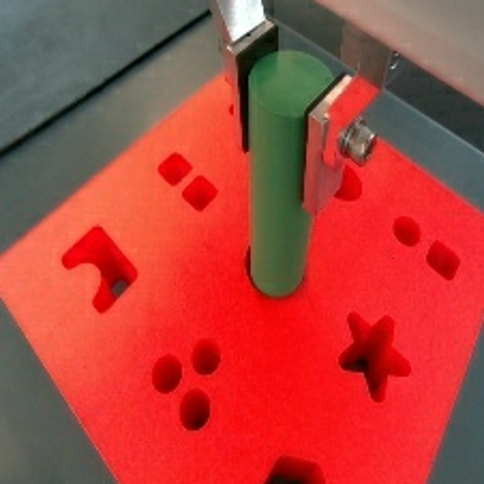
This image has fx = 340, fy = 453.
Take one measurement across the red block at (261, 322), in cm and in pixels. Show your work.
Actual size ≈ 24.4 cm
Opposite edges: (28, 234), (454, 396)
Apparent size = sqrt((454 - 28)^2 + (396 - 234)^2) = 456 px
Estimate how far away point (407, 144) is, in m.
0.32
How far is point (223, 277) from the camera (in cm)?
19.0
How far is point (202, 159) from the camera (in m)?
0.23
